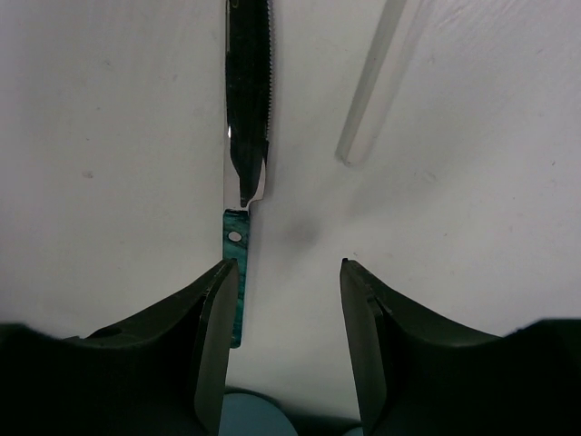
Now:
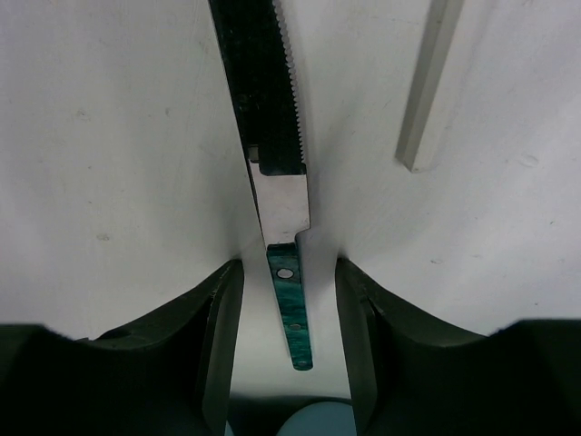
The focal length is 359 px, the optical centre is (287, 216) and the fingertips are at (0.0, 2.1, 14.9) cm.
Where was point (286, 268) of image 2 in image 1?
[236, 231]
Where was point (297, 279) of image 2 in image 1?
[243, 244]
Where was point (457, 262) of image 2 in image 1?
[373, 257]
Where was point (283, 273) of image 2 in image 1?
[233, 236]
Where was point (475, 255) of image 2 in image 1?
[388, 253]
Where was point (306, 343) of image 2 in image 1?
[239, 316]
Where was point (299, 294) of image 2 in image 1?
[243, 260]
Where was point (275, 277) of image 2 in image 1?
[226, 239]
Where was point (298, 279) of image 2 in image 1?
[244, 244]
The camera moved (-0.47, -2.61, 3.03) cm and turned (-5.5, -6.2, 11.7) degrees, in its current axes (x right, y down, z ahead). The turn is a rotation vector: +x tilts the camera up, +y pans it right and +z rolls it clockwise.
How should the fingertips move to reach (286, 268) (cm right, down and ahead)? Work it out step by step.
In image 1: (236, 231)
Lens distortion: small
With the camera's turn undone = (236, 231) rotated by (5.5, 6.2, -11.7) degrees = (276, 203)
Disparity in y = 203 - 268 = -65 px
Pixels from centre = 203 - 216 = -13 px
Depth = (focal length · move down - pixels from centre · move ahead) / disparity = (359 · (-2.61) - (-13) · 3.03) / (-65) = (-936.99 - (-39.39)) / (-65) = -897.6 / (-65) = 13.8 cm
Right of the camera = (x - centre x) · depth / focal length = (286 - 287) · 13.8 / 359 = 0.0 cm
Down from the camera = (y - centre y) · depth / focal length = (268 - 216) · 13.8 / 359 = 2.0 cm
From the fingertips = (right, down, depth) - fingertips = (0.0, 2.0, 13.8) - (0.0, 2.1, 14.9) = (0.0, -0.1, -1.1) cm
Would the fingertips close on that exact spot? yes
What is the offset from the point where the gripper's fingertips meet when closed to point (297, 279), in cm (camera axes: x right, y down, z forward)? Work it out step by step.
In image 1: (243, 244)
Lens distortion: small
With the camera's turn undone = (243, 244) rotated by (5.5, 6.2, -11.7) degrees = (285, 214)
Disparity in y = 214 - 279 = -65 px
Pixels from centre = 214 - 216 = -2 px
Depth = (focal length · move down - pixels from centre · move ahead) / disparity = (359 · (-2.61) - (-2) · 3.03) / (-65) = (-936.99 - (-6.06)) / (-65) = -930.93 / (-65) = 14.3 cm
Right of the camera = (x - centre x) · depth / focal length = (297 - 287) · 14.3 / 359 = 0.4 cm
Down from the camera = (y - centre y) · depth / focal length = (279 - 216) · 14.3 / 359 = 2.5 cm
From the fingertips = (right, down, depth) - fingertips = (0.4, 2.5, 14.3) - (0.0, 2.1, 14.9) = (0.4, 0.4, -0.6) cm
Would the fingertips close on that exact spot? yes
